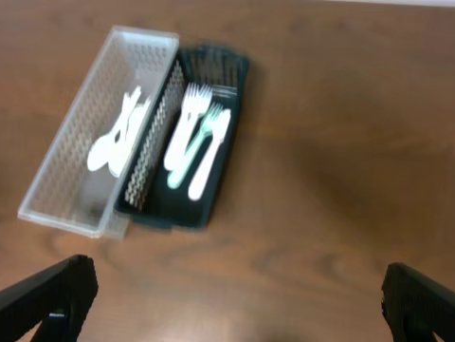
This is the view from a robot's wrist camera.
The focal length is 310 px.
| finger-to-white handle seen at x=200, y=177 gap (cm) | 40.6 |
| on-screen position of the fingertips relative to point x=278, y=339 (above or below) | above |
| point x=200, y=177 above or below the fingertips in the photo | above |
